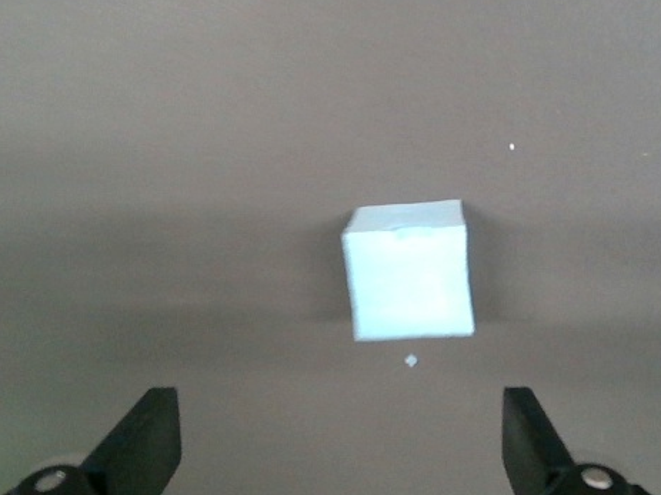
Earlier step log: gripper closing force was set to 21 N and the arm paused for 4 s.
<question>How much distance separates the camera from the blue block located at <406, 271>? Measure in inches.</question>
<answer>11.3</answer>
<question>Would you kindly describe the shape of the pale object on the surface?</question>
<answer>It looks like a cube or a box with square-looking faces.</answer>
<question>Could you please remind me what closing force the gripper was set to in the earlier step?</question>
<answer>The gripper closing force was set to 21 N.</answer>
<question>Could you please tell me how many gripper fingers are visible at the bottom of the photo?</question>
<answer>There are two gripper fingers visible.</answer>
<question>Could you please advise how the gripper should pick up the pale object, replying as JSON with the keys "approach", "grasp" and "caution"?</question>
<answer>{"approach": "centre the open gripper over the object", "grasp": "close the fingers on two opposite sides", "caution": "use gentle force at first, as the material is not certain"}</answer>
